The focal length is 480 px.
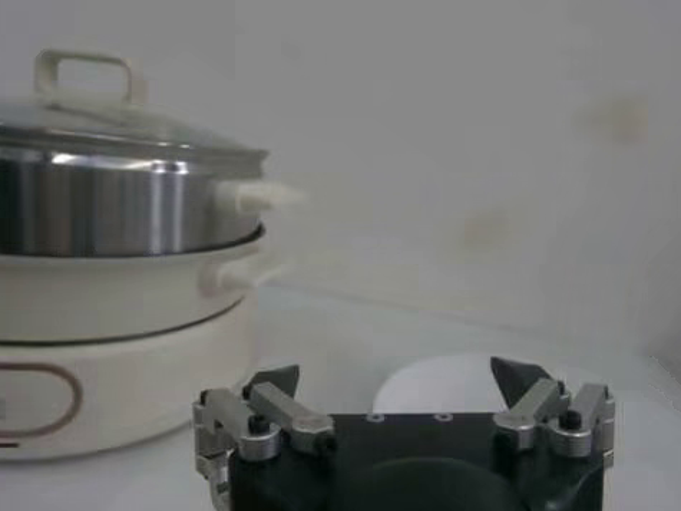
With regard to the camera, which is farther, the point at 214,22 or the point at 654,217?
the point at 214,22

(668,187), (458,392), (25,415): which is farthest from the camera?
(668,187)

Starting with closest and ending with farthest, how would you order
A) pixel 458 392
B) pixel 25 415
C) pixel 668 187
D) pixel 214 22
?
pixel 25 415
pixel 458 392
pixel 668 187
pixel 214 22

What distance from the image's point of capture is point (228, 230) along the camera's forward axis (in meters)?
0.372

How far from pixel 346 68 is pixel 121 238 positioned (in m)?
0.471

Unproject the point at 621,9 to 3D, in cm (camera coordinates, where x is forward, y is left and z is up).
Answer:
(57.2, -35.5, 31.1)

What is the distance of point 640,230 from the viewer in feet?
2.003

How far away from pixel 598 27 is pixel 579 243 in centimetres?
27.9

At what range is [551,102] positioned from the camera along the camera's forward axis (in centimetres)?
61.0

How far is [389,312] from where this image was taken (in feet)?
2.247

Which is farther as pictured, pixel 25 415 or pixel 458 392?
pixel 458 392

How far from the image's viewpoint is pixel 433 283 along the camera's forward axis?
2.270 feet

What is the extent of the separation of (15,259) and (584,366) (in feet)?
1.916

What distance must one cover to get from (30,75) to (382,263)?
25.36 inches

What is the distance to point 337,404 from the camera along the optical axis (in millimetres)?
440

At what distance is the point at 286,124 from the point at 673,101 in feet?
1.723

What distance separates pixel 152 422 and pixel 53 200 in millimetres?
169

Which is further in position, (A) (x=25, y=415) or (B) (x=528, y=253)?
(B) (x=528, y=253)

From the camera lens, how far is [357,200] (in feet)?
2.296

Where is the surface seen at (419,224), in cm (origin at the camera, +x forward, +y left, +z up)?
(68.2, -11.5, 4.4)

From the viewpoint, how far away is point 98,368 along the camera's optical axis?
1.059 feet

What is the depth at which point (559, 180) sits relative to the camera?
24.58 inches

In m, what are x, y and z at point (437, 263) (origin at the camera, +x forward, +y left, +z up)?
(0.685, -0.143, -0.012)
